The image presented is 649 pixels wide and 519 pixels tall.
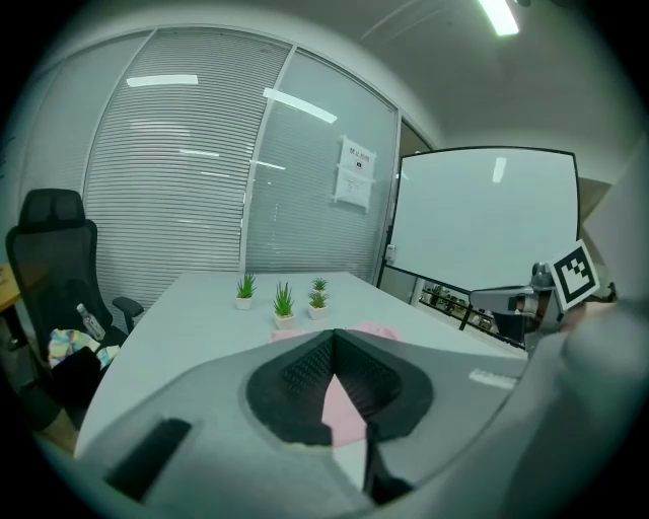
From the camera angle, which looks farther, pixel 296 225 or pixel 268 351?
pixel 296 225

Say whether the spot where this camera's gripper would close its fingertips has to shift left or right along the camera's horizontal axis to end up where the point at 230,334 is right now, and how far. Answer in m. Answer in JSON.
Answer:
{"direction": "left", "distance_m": 0.264}

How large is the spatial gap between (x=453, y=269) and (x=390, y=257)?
0.436 meters

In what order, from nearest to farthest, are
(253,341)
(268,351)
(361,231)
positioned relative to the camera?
(268,351)
(253,341)
(361,231)

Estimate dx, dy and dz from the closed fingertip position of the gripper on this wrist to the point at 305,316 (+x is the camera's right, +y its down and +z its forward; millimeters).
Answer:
(-87, 145, 376)

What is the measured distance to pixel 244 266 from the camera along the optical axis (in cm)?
80.2

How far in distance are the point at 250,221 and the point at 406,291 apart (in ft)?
6.386

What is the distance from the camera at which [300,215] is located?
921 millimetres

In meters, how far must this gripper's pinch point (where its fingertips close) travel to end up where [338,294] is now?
0.601

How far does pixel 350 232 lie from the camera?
1.143m

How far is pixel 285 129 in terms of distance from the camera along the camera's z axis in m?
0.733

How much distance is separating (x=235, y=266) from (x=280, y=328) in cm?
57.9

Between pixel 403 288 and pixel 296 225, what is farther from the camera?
pixel 403 288

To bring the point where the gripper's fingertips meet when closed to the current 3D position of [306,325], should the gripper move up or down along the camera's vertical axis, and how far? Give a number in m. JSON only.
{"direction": "down", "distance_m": 0.155}

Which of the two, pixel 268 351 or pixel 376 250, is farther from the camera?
pixel 376 250

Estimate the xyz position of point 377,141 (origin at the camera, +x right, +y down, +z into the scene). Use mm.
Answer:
(403, -971, 1071)

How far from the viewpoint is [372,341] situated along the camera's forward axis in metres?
0.086

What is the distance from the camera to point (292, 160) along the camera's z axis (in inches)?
31.88

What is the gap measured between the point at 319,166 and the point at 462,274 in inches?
43.45

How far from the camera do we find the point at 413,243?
0.998 m

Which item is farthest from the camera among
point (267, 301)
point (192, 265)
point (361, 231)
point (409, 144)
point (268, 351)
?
point (409, 144)

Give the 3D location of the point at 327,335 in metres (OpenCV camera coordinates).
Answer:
(-0.002, 0.054, 0.099)

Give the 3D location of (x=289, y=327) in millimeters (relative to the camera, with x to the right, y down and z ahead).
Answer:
(-112, 198, 399)

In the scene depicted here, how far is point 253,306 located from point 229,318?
98 millimetres

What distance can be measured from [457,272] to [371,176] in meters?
0.913

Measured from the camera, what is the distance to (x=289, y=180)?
83.4cm

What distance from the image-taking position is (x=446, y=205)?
80.2 centimetres
